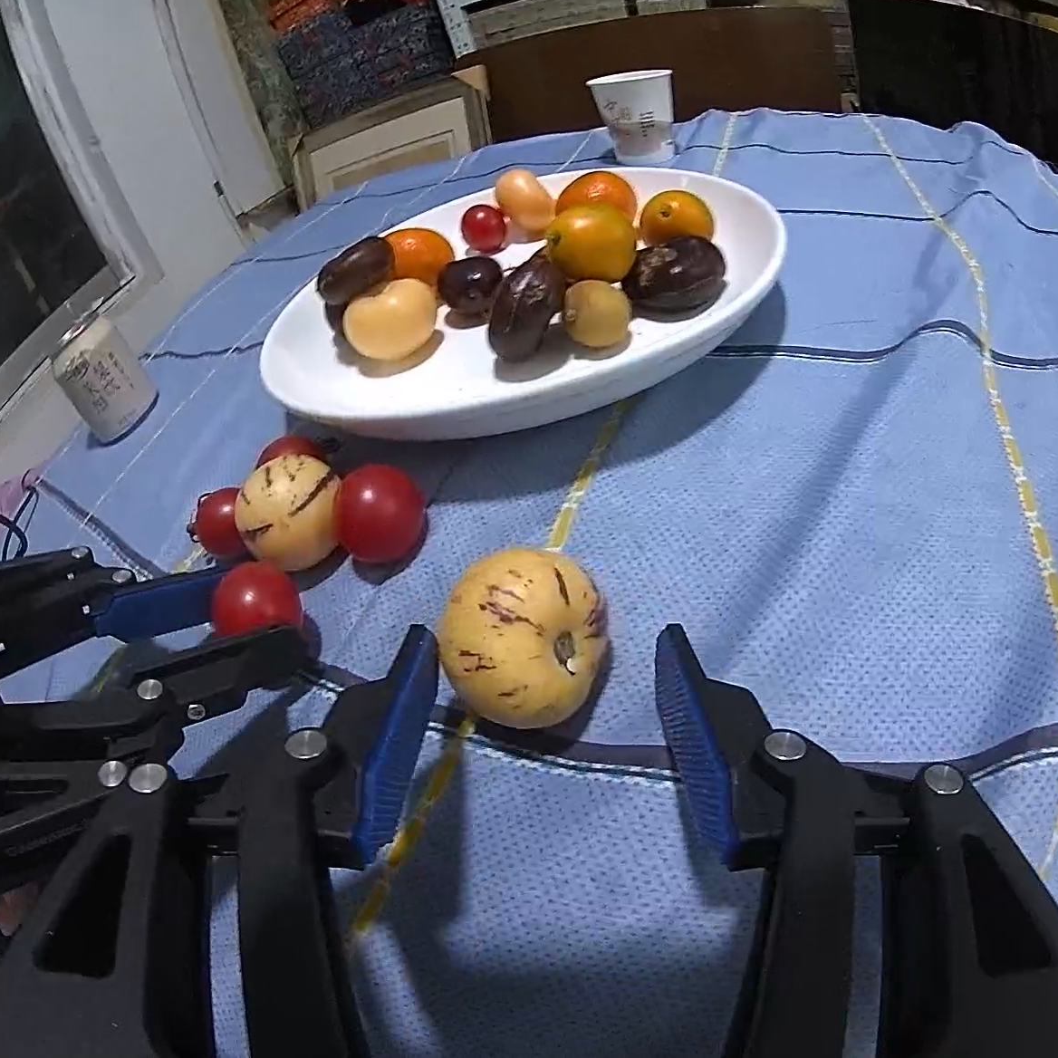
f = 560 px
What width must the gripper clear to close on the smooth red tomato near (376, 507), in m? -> My estimate is 0.029 metres.
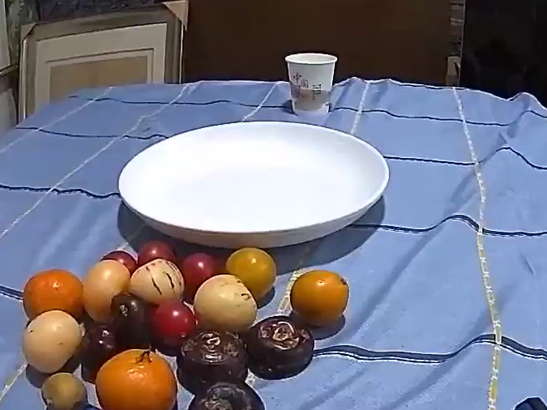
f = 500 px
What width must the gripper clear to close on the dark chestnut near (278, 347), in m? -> My estimate is 0.041 metres.
